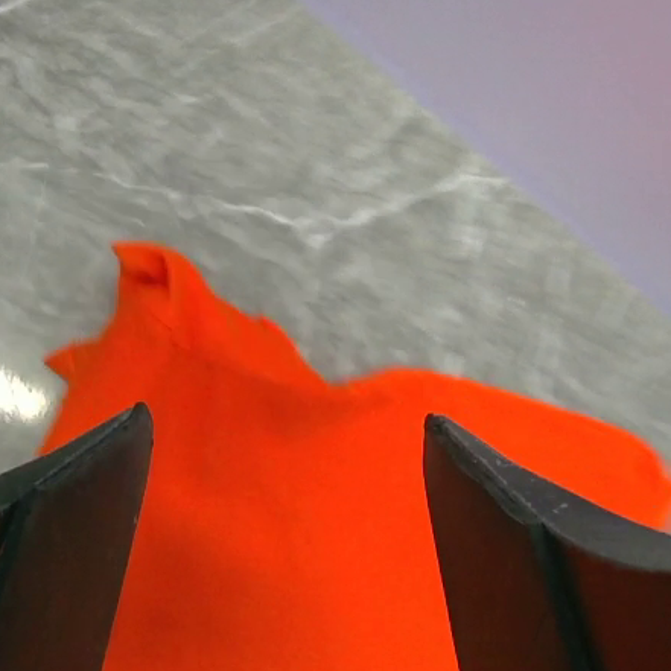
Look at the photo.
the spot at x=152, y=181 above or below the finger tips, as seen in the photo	above
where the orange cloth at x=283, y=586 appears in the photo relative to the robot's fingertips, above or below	below
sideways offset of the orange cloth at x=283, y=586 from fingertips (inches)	left 0.4
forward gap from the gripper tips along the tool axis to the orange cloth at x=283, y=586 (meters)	0.038
